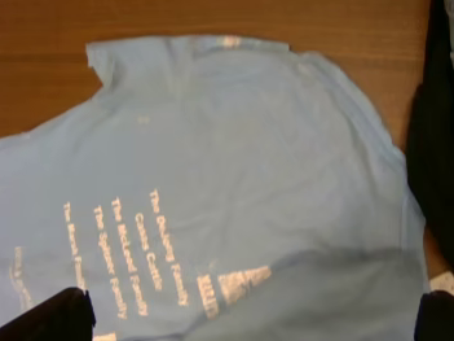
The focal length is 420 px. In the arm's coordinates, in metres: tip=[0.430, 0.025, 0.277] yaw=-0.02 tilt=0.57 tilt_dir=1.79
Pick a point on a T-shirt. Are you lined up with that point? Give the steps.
T-shirt: pixel (203, 199)
Spot straight below the gripper: (301, 236)
Offset right in the image ≈ -0.091 m
Offset up in the image ≈ 0.032 m
Image right, in the arm's axes = (cos(yaw), sin(yaw)) = (cos(-0.02), sin(-0.02)) = (1.000, -0.020)
Image up, in the arm's axes = (-sin(yaw), cos(yaw)) = (0.020, 1.000)
Move = offset right × image right + offset up × image up = -0.091 × (1.000, -0.020) + 0.032 × (0.020, 1.000) = (-0.090, 0.034) m
Target = tip + move = (0.430, 0.025) + (-0.090, 0.034) = (0.340, 0.059) m
Distance to move = √((-0.090)² + 0.034²) = 0.096 m
Lined up (within 0.02 m)? 0.096 ≥ 0.02, so no
